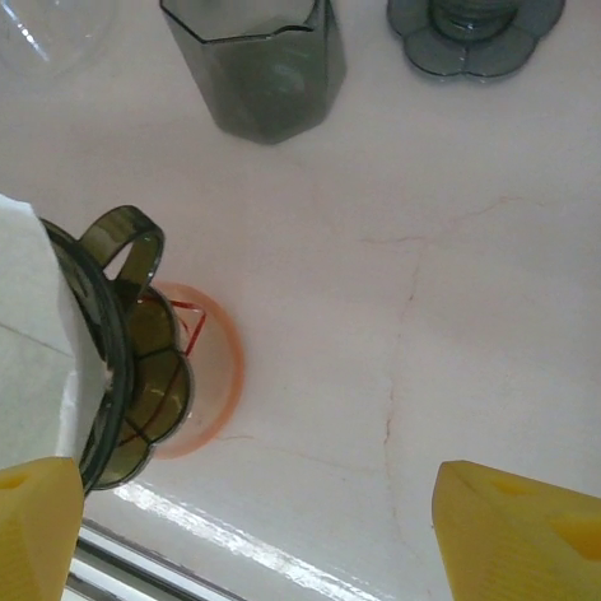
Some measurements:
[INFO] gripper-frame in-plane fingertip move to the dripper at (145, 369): left: 48 millimeters and down: 50 millimeters
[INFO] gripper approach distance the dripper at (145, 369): 112 millimeters
